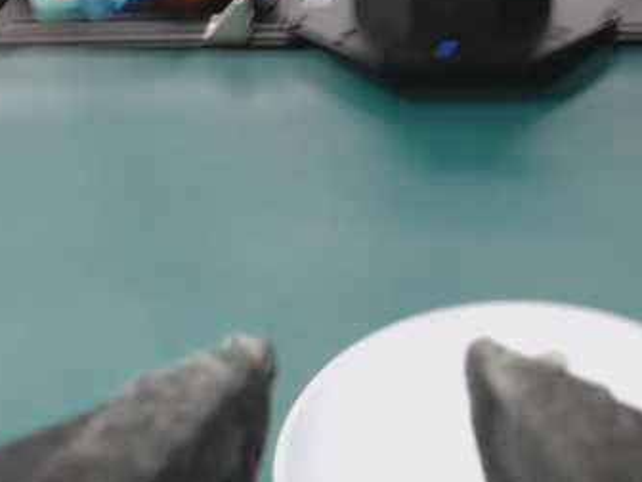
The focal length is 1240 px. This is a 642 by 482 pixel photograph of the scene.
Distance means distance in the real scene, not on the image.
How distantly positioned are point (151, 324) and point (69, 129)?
195 millimetres

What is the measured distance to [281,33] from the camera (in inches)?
29.94

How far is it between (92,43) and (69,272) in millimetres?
238

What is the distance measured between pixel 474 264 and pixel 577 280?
4.8 cm

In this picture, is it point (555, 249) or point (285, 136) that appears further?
point (285, 136)

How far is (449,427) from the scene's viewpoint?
42.5 cm

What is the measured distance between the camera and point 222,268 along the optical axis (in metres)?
0.58

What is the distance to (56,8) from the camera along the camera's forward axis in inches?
32.54

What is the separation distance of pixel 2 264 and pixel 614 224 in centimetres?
29.2

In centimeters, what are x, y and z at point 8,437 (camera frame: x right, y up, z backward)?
(-12.2, -7.7, -49.1)

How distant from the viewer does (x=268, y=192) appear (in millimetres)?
635

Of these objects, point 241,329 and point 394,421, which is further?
point 241,329

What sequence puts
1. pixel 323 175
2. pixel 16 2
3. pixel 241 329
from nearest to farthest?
pixel 241 329 < pixel 323 175 < pixel 16 2

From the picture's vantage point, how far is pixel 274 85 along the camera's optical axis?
73.3cm

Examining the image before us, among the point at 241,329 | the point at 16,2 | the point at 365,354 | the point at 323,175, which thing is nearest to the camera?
the point at 365,354

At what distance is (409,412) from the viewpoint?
0.42m

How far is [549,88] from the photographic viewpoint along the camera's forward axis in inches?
28.03

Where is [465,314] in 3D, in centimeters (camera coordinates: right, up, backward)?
(5.0, -2.6, -43.1)

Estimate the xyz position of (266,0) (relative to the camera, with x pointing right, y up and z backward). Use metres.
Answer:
(-0.034, 0.151, -0.801)

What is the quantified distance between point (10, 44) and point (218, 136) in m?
0.19

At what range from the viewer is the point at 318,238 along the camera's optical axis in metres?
0.60

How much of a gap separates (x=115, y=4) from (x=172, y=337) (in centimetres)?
33.5

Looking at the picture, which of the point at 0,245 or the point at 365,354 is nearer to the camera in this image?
the point at 365,354
